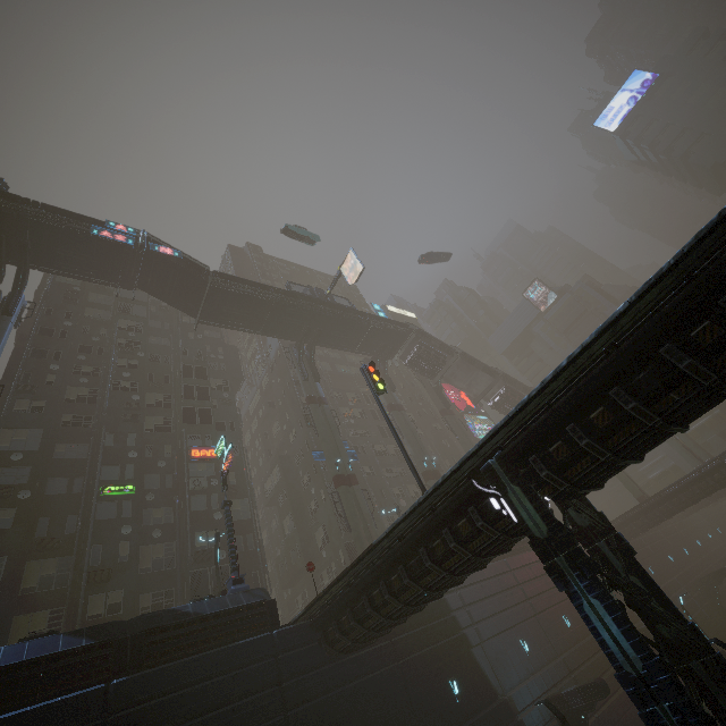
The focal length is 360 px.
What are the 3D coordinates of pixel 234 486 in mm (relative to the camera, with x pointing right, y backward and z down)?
(-11505, -32438, 10998)

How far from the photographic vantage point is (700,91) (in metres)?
57.6

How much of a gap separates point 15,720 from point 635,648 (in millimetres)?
17463

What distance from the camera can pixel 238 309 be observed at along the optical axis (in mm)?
34625

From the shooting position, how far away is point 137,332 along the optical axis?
38531mm

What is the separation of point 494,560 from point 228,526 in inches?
750

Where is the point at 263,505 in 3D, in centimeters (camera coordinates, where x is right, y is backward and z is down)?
(-1245, -4553, 1786)

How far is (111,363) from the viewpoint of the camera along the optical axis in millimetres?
33312

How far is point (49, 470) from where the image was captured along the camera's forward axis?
2648cm

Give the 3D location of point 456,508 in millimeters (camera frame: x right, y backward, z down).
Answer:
(2967, -11508, 4621)

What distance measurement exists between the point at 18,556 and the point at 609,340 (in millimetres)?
31677

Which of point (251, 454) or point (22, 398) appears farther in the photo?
point (251, 454)

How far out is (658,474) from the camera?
5616 centimetres

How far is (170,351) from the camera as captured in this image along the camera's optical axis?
41.0 meters

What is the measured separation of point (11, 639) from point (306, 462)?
23.7 m

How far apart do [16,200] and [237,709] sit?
1357 inches

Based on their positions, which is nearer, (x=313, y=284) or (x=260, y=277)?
(x=260, y=277)

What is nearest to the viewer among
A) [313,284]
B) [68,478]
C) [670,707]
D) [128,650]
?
[670,707]

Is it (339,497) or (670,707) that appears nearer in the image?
(670,707)

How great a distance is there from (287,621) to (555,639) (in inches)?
1031

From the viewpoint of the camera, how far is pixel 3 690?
38.2 ft

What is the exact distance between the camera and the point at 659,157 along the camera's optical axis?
64.9 m

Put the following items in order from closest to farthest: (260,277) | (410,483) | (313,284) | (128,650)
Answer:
(128,650) → (410,483) → (260,277) → (313,284)
